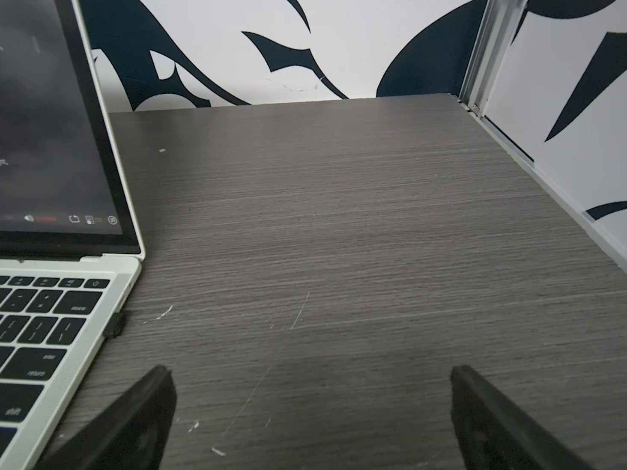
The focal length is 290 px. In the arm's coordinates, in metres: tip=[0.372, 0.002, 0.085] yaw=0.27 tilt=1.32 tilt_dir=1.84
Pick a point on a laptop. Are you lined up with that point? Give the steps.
Laptop: pixel (33, 246)
Going straight down, the gripper lands at: (318, 444)
Gap right in the picture ≈ -0.208 m
Gap up in the picture ≈ 0.103 m
Picture right, in the arm's axes = (cos(yaw), sin(yaw)) = (cos(0.27), sin(0.27)) = (0.964, 0.267)
Picture up, in the arm's axes = (-sin(yaw), cos(yaw)) = (-0.267, 0.964)
Move = gap right * picture right + gap up * picture up = -0.208 * (0.964, 0.267) + 0.103 * (-0.267, 0.964) = (-0.228, 0.044) m
Goal = tip + move = (0.372, 0.002) + (-0.228, 0.044) = (0.144, 0.046) m
Length of the move = sqrt((-0.228)^2 + 0.044^2) = 0.232 m
Lined up (within 0.02 m)? 0.232 >= 0.02, so no
